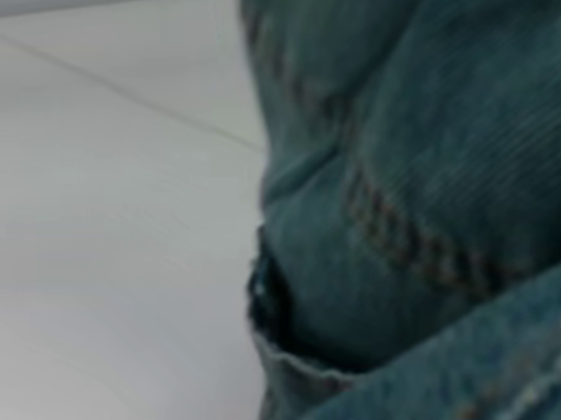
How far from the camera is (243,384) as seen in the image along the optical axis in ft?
1.10

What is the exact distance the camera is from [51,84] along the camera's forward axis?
61.2 cm

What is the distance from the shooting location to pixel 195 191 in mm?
481

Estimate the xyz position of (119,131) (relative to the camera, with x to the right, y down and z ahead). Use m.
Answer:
(-0.088, -0.043, 0.547)

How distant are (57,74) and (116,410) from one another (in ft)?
1.18

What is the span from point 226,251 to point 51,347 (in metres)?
0.10

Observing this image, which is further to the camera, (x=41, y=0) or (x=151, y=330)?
(x=41, y=0)

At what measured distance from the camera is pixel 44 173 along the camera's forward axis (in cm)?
48.4

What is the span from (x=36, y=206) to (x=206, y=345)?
5.32 inches

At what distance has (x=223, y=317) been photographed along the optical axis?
373mm

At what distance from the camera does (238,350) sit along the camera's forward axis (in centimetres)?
35.3

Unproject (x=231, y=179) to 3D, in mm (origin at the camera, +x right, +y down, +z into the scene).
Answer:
(-24, -15, 498)

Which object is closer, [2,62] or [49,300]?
[49,300]

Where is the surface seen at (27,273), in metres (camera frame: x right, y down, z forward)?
(-0.098, 0.025, 0.390)

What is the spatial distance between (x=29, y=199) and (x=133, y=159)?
71mm

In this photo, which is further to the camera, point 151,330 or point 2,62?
point 2,62

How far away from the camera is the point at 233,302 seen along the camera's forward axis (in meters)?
0.38

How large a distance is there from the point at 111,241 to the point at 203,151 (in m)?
0.12

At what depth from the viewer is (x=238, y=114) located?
590mm

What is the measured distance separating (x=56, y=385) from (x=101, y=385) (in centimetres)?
1.4

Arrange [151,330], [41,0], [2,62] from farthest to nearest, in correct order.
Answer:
1. [41,0]
2. [2,62]
3. [151,330]

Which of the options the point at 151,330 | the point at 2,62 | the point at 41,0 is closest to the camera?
the point at 151,330

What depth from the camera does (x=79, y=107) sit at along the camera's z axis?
0.58 meters
